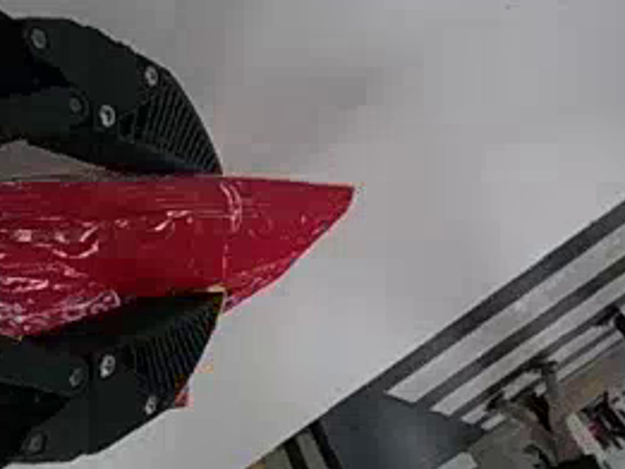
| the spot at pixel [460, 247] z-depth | 0.459 m |
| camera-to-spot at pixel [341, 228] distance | 0.363 m |
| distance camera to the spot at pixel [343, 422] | 3.189 m |
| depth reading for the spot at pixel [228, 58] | 0.237 m |
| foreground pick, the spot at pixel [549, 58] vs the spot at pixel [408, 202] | the spot at pixel [549, 58] |
